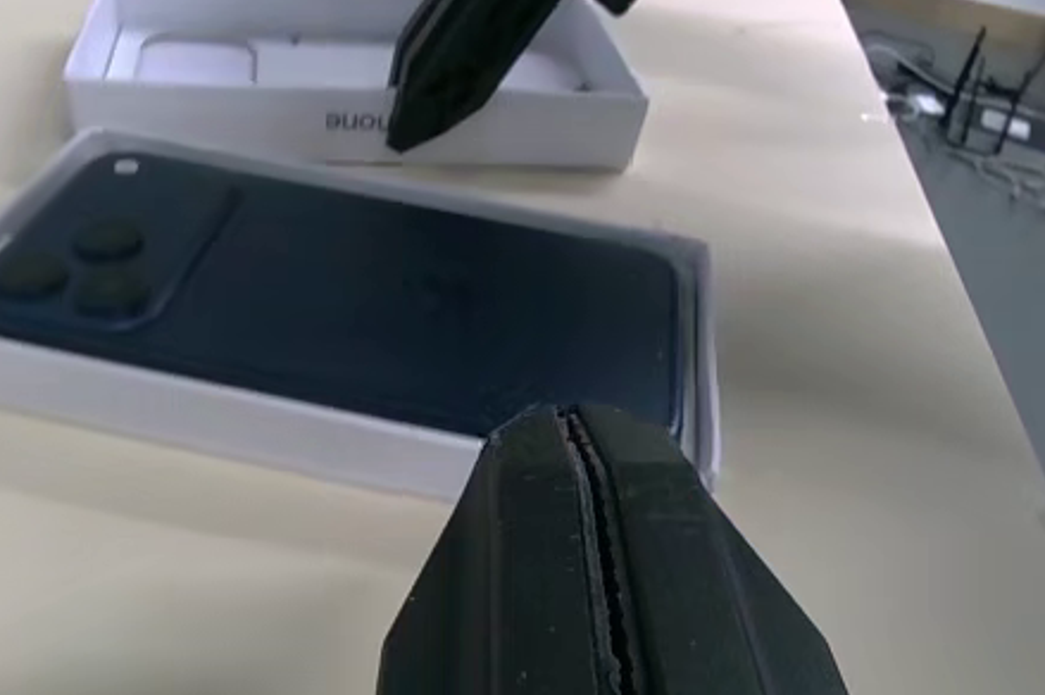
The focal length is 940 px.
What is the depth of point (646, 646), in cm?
6.1
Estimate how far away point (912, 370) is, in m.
0.260
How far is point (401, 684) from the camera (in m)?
0.063
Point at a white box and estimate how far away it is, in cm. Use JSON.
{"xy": [210, 60], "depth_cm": 34.0}
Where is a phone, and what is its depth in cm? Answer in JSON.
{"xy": [222, 246], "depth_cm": 22.3}
